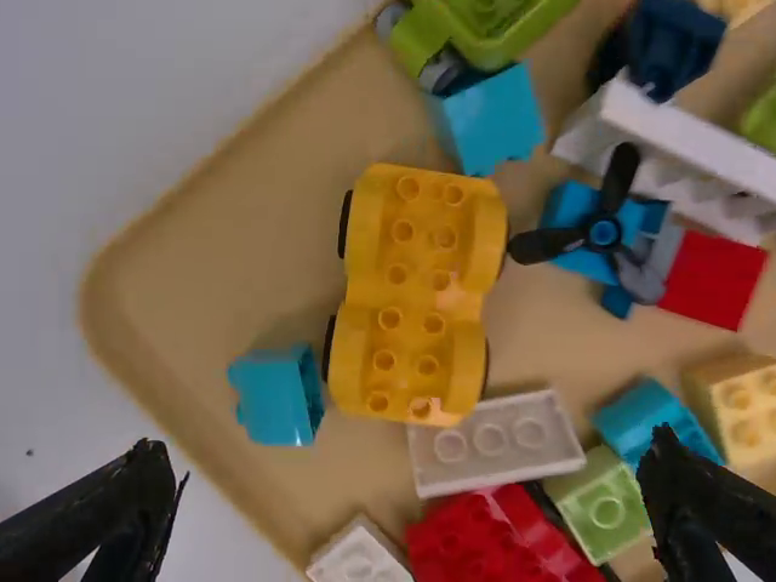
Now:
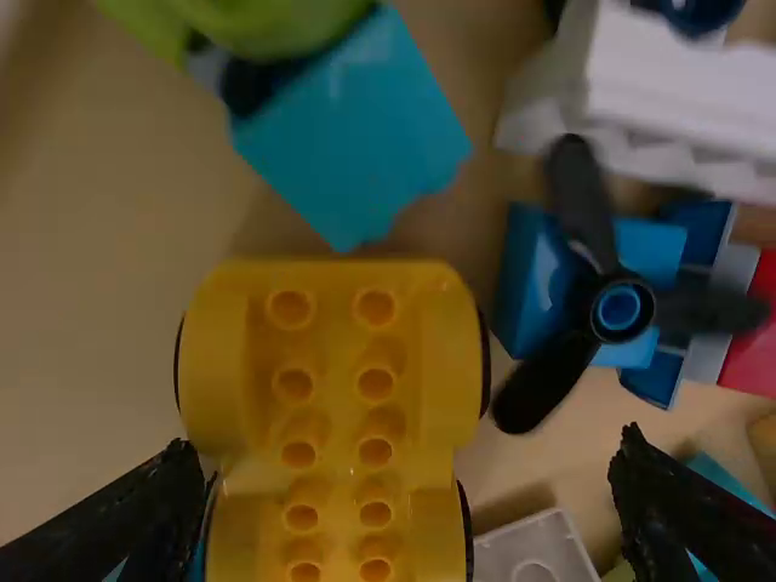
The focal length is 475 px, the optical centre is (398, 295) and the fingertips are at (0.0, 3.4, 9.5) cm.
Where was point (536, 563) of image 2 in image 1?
[532, 420]
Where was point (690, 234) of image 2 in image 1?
[647, 218]
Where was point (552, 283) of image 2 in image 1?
[570, 219]
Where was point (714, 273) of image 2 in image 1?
[658, 239]
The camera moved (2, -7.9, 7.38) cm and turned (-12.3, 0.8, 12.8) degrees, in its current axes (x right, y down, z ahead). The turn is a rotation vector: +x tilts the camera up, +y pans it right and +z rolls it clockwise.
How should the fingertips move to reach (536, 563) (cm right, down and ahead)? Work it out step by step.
Match in image 1: (532, 420)
Lens distortion: small
Without the rotation = (532, 420) rotated by (12.3, -0.8, -12.8) degrees = (534, 285)
Shift in y = 285 - 563 = -278 px
Pixels from centre = 285 - 295 = -10 px
Depth = (focal length · move down - pixels from centre · move ahead) / shift = (475 · (-7.9) - (-10) · 7.38) / (-278) = (-3752.5 - (-73.8)) / (-278) = -3678.7 / (-278) = 13.2 cm
Right of the camera = (x - centre x) · depth / focal length = (536 - 398) · 13.2 / 475 = 3.8 cm
Down from the camera = (y - centre y) · depth / focal length = (563 - 295) · 13.2 / 475 = 7.4 cm
Offset = (right, down, depth) - fingertips = (3.8, 7.4, 13.2) - (0.0, 3.4, 9.5) = (3.8, 4.0, 3.7) cm
Is that point where the fingertips would close? no
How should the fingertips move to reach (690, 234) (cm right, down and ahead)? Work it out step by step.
Match in image 1: (647, 218)
Lens distortion: small
Without the rotation = (647, 218) rotated by (12.3, -0.8, -12.8) degrees = (620, 52)
Shift in y = 52 - 234 = -182 px
Pixels from centre = 52 - 295 = -243 px
Depth = (focal length · move down - pixels from centre · move ahead) / shift = (475 · (-7.9) - (-243) · 7.38) / (-182) = (-3752.5 - (-1793.34)) / (-182) = -1959.16 / (-182) = 10.8 cm
Right of the camera = (x - centre x) · depth / focal length = (690 - 398) · 10.8 / 475 = 6.6 cm
Down from the camera = (y - centre y) · depth / focal length = (234 - 295) · 10.8 / 475 = -1.4 cm
Offset = (right, down, depth) - fingertips = (6.6, -1.4, 10.8) - (0.0, 3.4, 9.5) = (6.6, -4.8, 1.3) cm
Is that point where the fingertips would close? no
